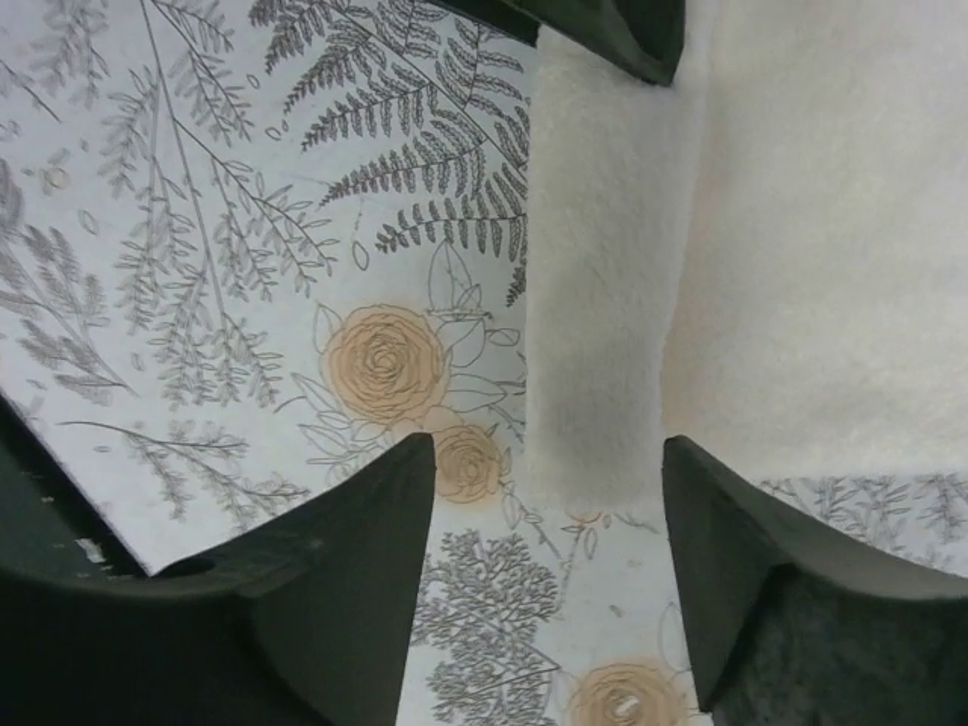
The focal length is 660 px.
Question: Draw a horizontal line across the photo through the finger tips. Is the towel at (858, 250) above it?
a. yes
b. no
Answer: a

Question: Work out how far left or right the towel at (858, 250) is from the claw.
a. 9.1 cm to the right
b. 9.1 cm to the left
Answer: a

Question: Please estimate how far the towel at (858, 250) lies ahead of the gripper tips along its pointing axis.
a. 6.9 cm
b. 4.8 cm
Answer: a

